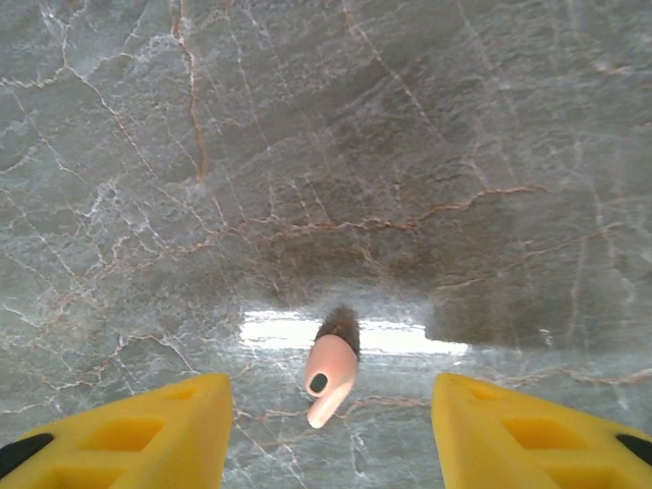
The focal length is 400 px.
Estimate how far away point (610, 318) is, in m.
0.097
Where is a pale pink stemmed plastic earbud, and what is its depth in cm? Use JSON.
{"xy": [331, 366], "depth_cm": 10.5}
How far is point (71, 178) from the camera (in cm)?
11.0
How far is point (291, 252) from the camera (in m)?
0.106
